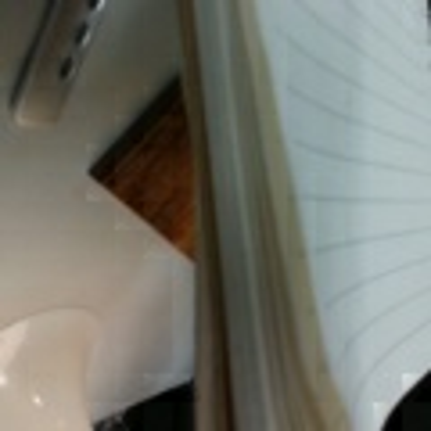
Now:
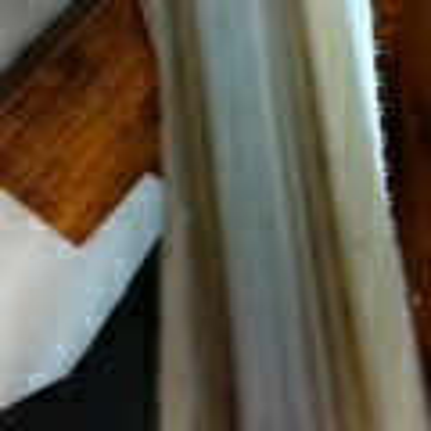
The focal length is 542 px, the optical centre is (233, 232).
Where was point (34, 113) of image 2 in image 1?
[160, 151]
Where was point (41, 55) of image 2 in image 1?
[166, 105]
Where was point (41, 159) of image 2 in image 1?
[165, 189]
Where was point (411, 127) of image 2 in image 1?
out of view
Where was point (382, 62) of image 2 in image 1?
out of view
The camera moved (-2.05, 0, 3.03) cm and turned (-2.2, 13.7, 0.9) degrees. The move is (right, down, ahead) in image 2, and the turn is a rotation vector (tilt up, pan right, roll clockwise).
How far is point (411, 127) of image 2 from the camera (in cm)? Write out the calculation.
In image 1: out of view, so can't triangulate
Depth by eye ~ 28.1 cm
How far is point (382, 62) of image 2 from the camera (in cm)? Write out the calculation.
In image 1: out of view, so can't triangulate
Depth by eye ~ 29.9 cm
